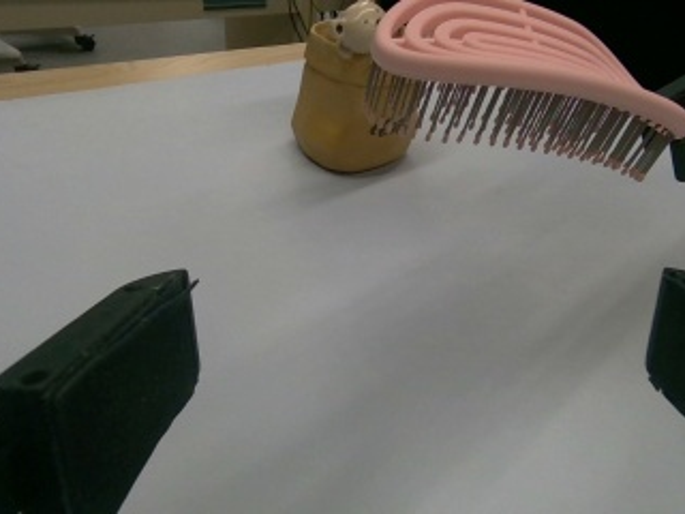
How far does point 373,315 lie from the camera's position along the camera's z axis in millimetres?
220

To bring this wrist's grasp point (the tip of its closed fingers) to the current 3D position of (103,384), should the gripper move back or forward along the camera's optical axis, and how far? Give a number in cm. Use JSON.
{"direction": "back", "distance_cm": 4.8}

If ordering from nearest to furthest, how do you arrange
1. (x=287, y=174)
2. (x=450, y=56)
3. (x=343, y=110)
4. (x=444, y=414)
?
1. (x=450, y=56)
2. (x=444, y=414)
3. (x=343, y=110)
4. (x=287, y=174)

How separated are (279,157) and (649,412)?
0.254m

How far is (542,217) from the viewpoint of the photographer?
301mm

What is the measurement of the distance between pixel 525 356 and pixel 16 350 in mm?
213

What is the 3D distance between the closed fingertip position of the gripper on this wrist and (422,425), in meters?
0.090

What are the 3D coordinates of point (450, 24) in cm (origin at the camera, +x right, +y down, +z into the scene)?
(3.8, -8.2, 16.1)

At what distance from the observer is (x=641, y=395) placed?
0.657ft

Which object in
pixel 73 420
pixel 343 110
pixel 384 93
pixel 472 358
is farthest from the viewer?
pixel 343 110

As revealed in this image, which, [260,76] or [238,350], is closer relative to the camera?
[238,350]

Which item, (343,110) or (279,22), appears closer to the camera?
(343,110)

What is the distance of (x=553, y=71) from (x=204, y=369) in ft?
0.540

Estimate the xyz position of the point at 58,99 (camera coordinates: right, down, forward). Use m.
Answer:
(-0.198, -0.111, 0.338)

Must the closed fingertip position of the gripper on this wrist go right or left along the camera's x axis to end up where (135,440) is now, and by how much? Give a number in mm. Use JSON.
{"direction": "left", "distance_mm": 48}

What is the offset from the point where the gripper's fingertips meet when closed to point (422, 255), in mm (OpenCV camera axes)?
(28, -8, 144)

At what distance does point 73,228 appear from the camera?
24.2cm

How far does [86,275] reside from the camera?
0.220m

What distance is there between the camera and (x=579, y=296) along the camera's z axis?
0.246m

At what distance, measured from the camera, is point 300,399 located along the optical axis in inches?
7.21

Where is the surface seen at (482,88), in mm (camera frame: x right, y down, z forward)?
(46, -55, 148)

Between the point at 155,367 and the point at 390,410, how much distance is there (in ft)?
0.413

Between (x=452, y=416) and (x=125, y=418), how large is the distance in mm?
144

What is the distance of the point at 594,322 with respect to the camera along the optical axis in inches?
9.17

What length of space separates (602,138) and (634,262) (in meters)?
0.155

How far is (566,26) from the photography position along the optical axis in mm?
180

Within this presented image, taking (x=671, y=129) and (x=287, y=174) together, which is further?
(x=287, y=174)
